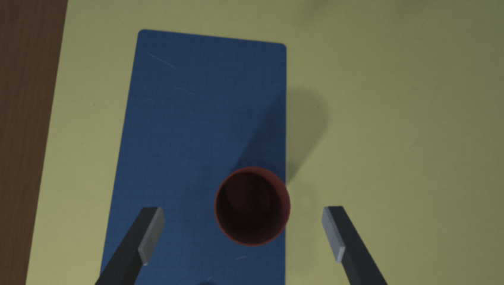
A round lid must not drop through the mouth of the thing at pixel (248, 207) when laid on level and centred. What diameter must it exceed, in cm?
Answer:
roughly 6.8 cm
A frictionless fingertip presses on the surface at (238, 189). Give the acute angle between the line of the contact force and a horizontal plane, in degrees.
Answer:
roughly 90 degrees
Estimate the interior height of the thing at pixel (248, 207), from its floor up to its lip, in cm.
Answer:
roughly 9.3 cm
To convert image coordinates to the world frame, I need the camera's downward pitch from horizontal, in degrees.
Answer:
roughly 77 degrees
